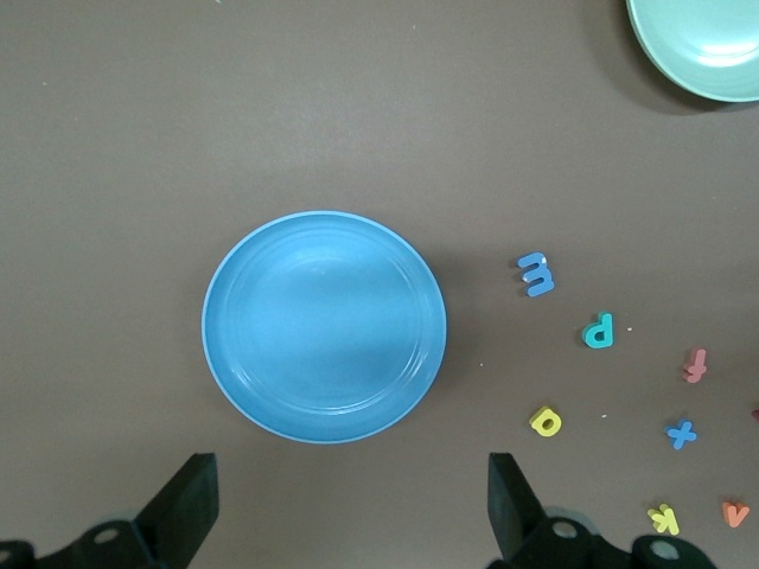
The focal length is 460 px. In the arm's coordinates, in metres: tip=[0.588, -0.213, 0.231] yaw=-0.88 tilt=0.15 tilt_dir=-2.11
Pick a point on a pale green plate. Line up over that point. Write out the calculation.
Pale green plate: pixel (700, 42)
Where the gripper would land: (356, 301)
Error right in the image: about 0.278 m
Error up in the image: about 0.203 m
Image right, in the arm's axes = (cos(yaw), sin(yaw)) = (cos(-0.88), sin(-0.88)) = (0.637, -0.771)
Image up, in the arm's axes = (-sin(yaw), cos(yaw)) = (0.771, 0.637)
Move = error right * image right + error up * image up = 0.278 * (0.637, -0.771) + 0.203 * (0.771, 0.637) = (0.334, -0.085) m
Target = tip + move = (0.588, -0.213) + (0.334, -0.085) = (0.922, -0.298) m
Length of the move = sqrt(0.334^2 + (-0.085)^2) = 0.345 m
Lined up before the move (within 0.02 m)? 0.345 >= 0.02, so no
